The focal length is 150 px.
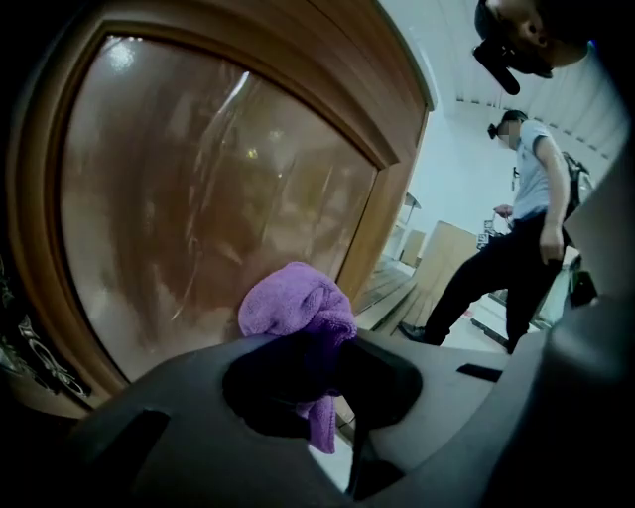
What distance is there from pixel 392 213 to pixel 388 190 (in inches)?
1.08

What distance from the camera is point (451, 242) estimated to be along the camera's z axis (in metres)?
1.502

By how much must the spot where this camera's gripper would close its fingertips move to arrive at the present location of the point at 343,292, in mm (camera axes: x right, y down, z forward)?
(19, -13, 33)

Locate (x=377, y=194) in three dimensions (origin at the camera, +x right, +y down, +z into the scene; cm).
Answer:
(5.0, -4.6, 11.3)

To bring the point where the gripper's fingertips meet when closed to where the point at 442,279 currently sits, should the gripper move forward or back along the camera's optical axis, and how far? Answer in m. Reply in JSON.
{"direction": "forward", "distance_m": 1.447}

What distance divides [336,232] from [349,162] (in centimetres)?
4.8

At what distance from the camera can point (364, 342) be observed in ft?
0.235

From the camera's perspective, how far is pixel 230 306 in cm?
7.4

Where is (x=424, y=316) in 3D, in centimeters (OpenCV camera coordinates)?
(89.7, 54.3, 103.3)

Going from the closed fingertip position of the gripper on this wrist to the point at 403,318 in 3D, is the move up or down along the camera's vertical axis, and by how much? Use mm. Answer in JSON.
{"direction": "down", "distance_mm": 412}

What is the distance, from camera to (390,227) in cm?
14.4

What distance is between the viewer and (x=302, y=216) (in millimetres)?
81

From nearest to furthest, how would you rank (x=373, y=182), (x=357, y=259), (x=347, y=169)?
(x=347, y=169) < (x=373, y=182) < (x=357, y=259)

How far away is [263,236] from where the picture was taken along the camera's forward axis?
71mm

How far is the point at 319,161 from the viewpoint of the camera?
0.072 m

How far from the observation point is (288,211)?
0.244 feet

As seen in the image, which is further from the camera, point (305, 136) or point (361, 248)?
point (361, 248)

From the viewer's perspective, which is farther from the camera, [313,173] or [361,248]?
[361,248]

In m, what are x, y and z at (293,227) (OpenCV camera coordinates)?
(-0.013, -0.013, 0.080)

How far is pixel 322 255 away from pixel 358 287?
0.070 meters

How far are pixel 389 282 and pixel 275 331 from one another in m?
1.351

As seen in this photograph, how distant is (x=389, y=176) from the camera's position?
111mm

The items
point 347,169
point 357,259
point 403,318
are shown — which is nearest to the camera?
point 347,169

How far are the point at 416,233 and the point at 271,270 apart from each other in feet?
7.344

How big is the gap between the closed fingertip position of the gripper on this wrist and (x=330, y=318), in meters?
0.030
